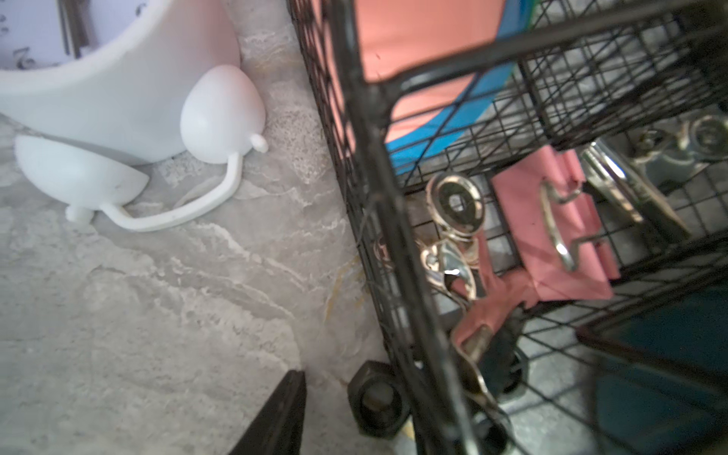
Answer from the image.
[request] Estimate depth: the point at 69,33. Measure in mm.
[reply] Maybe 81 mm.
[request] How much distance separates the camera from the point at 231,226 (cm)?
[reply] The depth is 10.4 cm.
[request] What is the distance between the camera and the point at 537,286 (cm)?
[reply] Around 9.7 cm.
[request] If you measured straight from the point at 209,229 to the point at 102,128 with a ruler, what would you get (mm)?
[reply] My estimate is 42 mm.
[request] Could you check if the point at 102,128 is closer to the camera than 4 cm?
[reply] Nope.
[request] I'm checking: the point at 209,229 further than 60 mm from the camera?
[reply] Yep.
